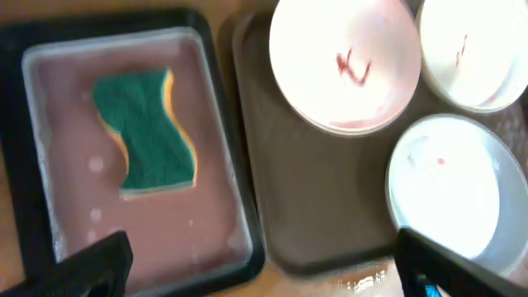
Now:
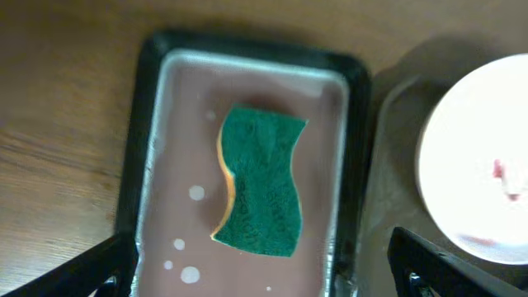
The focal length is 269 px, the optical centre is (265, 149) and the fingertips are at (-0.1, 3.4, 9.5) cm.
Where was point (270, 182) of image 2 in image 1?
[152, 129]
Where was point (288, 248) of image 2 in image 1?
[186, 176]
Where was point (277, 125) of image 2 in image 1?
[141, 81]
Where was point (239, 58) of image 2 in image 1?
[93, 39]
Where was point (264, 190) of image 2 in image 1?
[149, 136]
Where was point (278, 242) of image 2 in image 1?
[176, 174]
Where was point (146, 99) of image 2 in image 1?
[18, 103]
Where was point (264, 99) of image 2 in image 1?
[128, 67]
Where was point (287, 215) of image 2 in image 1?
[176, 150]
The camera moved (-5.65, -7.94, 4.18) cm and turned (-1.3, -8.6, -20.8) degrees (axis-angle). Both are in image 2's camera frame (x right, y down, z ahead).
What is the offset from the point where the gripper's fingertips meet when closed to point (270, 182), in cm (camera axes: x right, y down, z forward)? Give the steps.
Match in image 1: (152, 129)
Lens distortion: small
With the camera's turn undone = (152, 129) rotated by (1.3, 8.6, 20.8) degrees = (211, 94)
Disparity in y = 94 - 182 = -88 px
Pixels from centre = 94 - 149 = -55 px
Depth = (focal length * move down - pixels from centre * move ahead) / disparity = (269 * (-7.94) - (-55) * 4.18) / (-88) = (-2135.86 - (-229.9)) / (-88) = -1905.96 / (-88) = 21.7 cm
Right of the camera = (x - centre x) * depth / focal length = (270 - 265) * 21.7 / 269 = 0.4 cm
Down from the camera = (y - centre y) * depth / focal length = (182 - 149) * 21.7 / 269 = 2.7 cm
From the fingertips = (right, down, depth) - fingertips = (0.4, 2.7, 21.7) - (-0.1, 3.4, 9.5) = (0.5, -0.7, 12.2) cm
Between the fingers? no
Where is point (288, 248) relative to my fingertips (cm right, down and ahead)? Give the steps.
Match in image 1: (186, 176)
Lens distortion: small
With the camera's turn undone = (186, 176) rotated by (1.3, 8.6, 20.8) degrees = (224, 147)
Disparity in y = 147 - 248 = -101 px
Pixels from centre = 147 - 149 = -2 px
Depth = (focal length * move down - pixels from centre * move ahead) / disparity = (269 * (-7.94) - (-2) * 4.18) / (-101) = (-2135.86 - (-8.36)) / (-101) = -2127.5 / (-101) = 21.1 cm
Right of the camera = (x - centre x) * depth / focal length = (288 - 265) * 21.1 / 269 = 1.8 cm
Down from the camera = (y - centre y) * depth / focal length = (248 - 149) * 21.1 / 269 = 7.8 cm
From the fingertips = (right, down, depth) - fingertips = (1.8, 7.8, 21.1) - (-0.1, 3.4, 9.5) = (1.9, 4.4, 11.6) cm
Between the fingers? no
